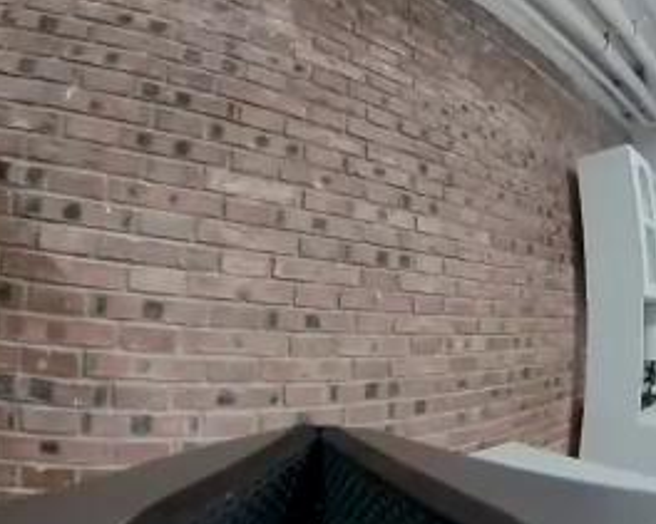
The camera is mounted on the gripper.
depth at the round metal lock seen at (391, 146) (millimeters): not in view
the point at (490, 16) z distance from camera (millimeters): 1425
brick wall pixel: (257, 170)
